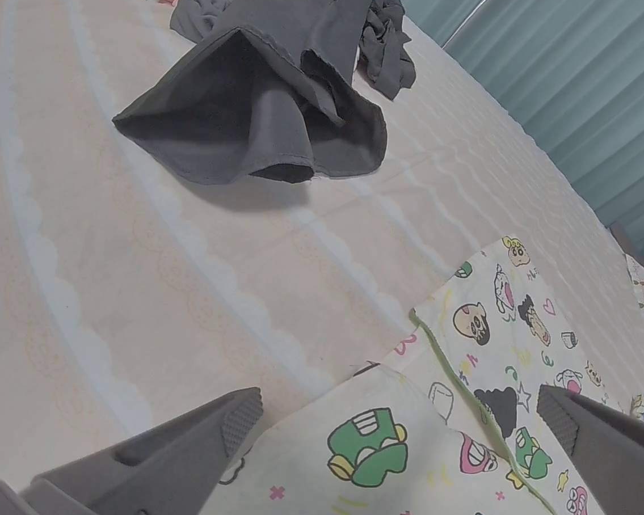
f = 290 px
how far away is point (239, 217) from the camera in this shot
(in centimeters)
19 cm.
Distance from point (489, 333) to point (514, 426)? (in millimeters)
They're about 81 mm apart.
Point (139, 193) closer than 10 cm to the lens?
No.
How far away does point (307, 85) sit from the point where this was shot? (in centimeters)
Looks like 20 cm.
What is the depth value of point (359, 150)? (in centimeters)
Around 28 cm.
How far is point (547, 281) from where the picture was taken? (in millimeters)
Maybe 333 mm.
